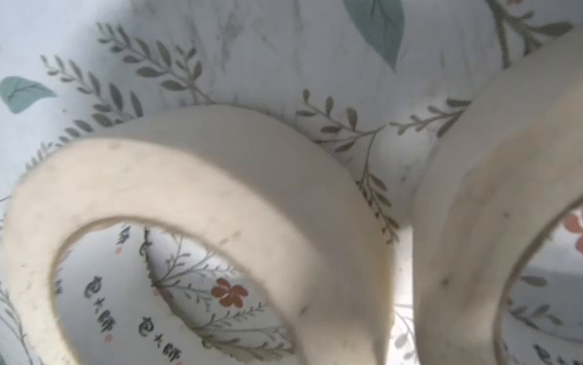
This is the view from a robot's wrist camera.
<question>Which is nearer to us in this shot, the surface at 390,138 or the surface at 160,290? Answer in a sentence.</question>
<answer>It's the surface at 390,138.</answer>
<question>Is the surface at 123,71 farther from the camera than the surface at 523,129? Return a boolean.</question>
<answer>true</answer>
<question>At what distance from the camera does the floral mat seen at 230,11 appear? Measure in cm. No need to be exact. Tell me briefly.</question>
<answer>11 cm.</answer>
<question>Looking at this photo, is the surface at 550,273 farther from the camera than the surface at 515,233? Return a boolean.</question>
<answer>true</answer>
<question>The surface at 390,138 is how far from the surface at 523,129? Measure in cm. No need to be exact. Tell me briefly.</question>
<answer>Best guess: 5 cm.</answer>
